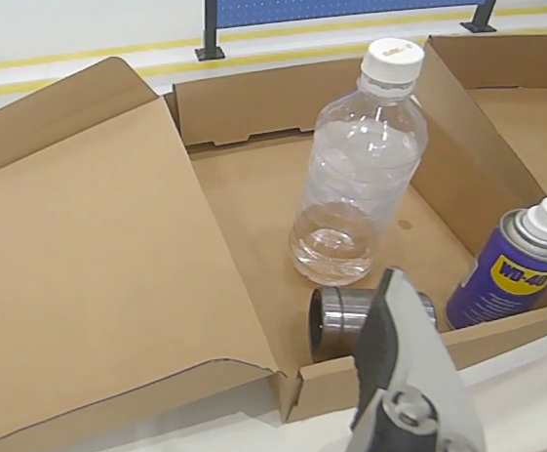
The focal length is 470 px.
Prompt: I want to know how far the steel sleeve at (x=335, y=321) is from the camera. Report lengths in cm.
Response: 31.5 centimeters

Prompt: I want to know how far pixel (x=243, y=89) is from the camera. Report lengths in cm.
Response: 48.5 centimeters

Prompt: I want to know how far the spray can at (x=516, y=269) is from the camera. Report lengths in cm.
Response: 32.2 centimeters

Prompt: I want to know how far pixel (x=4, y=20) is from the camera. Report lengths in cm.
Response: 193.8 centimeters

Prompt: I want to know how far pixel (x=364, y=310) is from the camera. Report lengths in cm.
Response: 31.9 centimeters

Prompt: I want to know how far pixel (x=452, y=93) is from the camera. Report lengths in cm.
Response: 52.5 centimeters

